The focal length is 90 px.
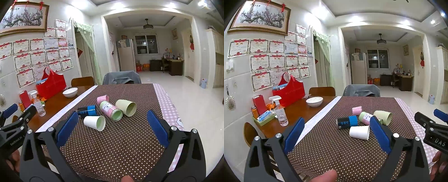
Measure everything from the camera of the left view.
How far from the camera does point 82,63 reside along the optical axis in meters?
2.46

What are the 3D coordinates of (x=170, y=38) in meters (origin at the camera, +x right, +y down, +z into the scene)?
(3.246, -2.661, 3.439)

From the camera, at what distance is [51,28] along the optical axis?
89.4 cm

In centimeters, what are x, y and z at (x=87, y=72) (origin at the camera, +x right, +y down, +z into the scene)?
(-76.2, -42.2, 256.6)

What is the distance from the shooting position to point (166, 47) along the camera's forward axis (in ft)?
12.50

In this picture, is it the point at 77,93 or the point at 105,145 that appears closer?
the point at 105,145

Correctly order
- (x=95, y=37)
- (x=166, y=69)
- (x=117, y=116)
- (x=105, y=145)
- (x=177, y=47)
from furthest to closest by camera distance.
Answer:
1. (x=166, y=69)
2. (x=177, y=47)
3. (x=95, y=37)
4. (x=117, y=116)
5. (x=105, y=145)

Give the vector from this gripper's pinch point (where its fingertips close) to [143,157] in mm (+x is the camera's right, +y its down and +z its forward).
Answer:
(100, 197, 69)

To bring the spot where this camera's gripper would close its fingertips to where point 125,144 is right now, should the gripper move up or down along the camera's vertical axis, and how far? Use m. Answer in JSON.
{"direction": "down", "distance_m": 0.181}

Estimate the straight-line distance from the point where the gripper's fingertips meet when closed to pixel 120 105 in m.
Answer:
0.32

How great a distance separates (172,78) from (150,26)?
91.33 inches

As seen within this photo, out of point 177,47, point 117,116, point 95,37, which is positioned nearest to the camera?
point 117,116

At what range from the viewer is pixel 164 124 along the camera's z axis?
75mm

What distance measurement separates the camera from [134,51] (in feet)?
15.05

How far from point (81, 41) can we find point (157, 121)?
2.72m

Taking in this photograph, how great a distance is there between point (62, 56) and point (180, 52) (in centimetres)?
439.7

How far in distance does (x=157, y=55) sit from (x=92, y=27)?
375.6 centimetres

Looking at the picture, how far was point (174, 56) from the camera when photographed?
3504 mm

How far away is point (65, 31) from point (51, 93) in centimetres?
119.7

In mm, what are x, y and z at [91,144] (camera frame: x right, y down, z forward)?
(-86, 233, 283)

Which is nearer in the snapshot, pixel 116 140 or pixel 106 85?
pixel 116 140

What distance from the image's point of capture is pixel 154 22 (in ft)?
9.61

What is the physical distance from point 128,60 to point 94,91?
10.768ft

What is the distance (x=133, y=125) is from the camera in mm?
356

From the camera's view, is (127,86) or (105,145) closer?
(105,145)

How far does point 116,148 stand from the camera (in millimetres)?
255

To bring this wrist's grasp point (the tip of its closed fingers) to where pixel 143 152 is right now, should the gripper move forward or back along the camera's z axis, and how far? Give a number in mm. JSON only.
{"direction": "forward", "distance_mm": 88}
